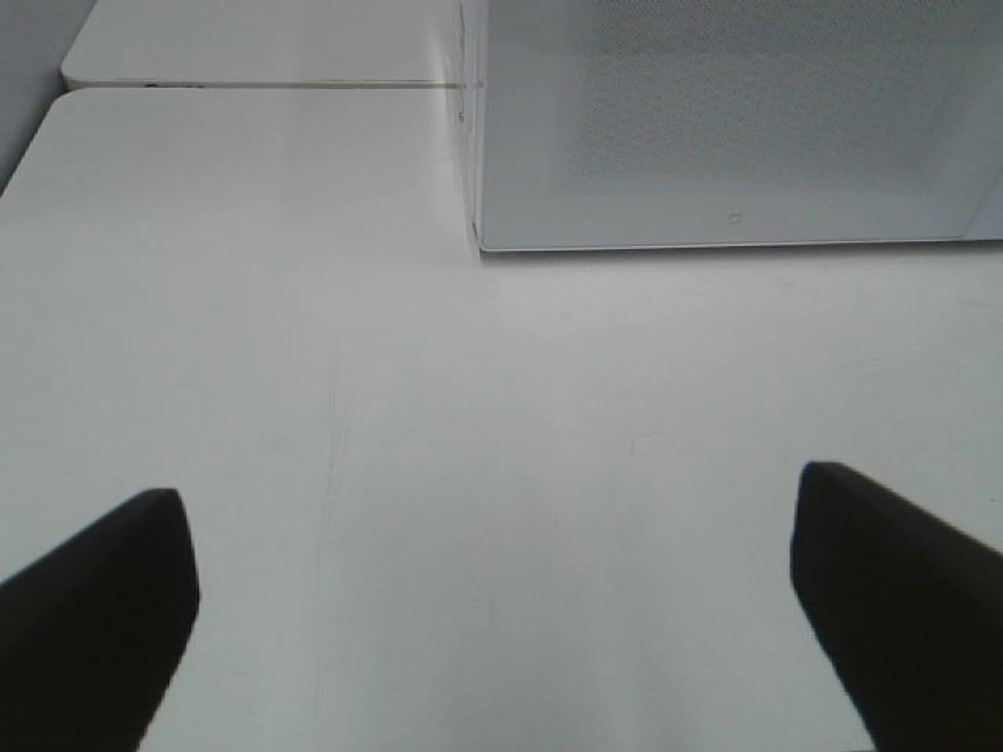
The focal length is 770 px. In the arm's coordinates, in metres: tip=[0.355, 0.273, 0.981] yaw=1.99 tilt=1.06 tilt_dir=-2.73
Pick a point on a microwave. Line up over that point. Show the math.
Microwave: at (723, 126)
Going straight down, the gripper lands: below the image
Error right in the image ≈ 0.143 m
Error up in the image ≈ 0.346 m
Image right, in the arm's axes = (cos(yaw), sin(yaw)) = (cos(1.99), sin(1.99)) = (-0.407, 0.913)
Image up, in the arm's axes = (-sin(yaw), cos(yaw)) = (-0.913, -0.407)
Move = error right × image right + error up × image up = 0.143 × (-0.407, 0.913) + 0.346 × (-0.913, -0.407) = (-0.374, -0.010) m
Goal = tip + move = (0.355, 0.273) + (-0.374, -0.010) = (-0.019, 0.263) m
Distance to move = √((-0.374)² + (-0.010)²) = 0.374 m
Already lined up (within 0.02 m)? 0.374 ≥ 0.02, so no
